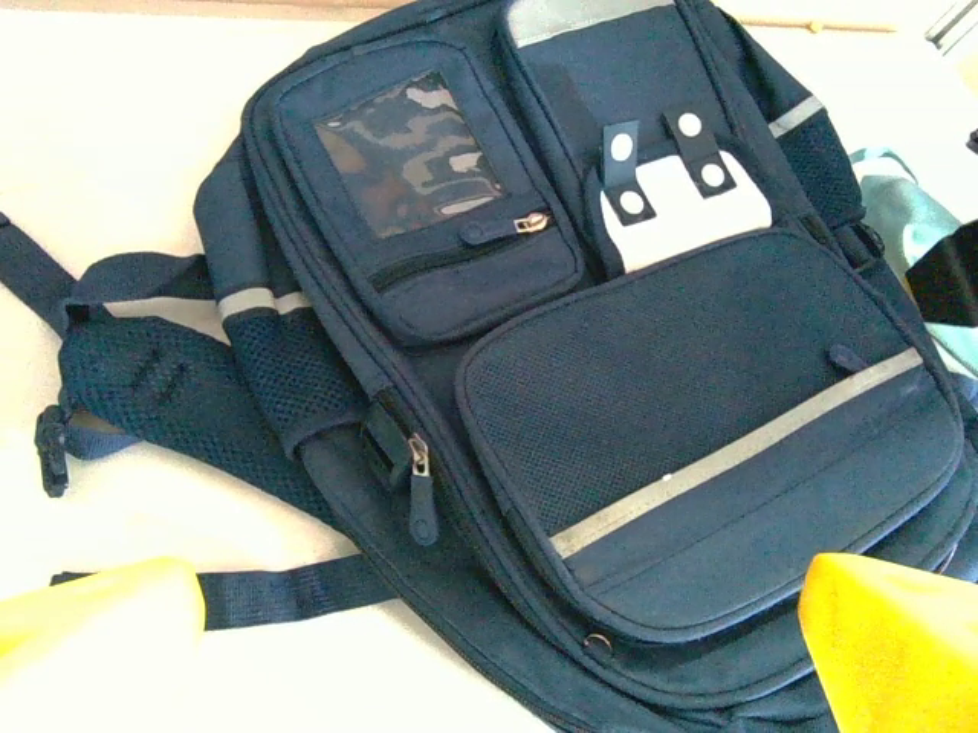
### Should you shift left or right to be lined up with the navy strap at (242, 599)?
Left

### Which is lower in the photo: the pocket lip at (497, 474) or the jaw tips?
The jaw tips

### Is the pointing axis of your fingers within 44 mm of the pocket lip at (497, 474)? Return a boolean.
False

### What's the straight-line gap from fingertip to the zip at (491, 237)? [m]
0.235 m

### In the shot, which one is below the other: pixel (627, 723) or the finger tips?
Pixel (627, 723)

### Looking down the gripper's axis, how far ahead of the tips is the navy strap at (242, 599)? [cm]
12.7 cm

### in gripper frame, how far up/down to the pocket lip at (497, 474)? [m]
Down by 0.069 m

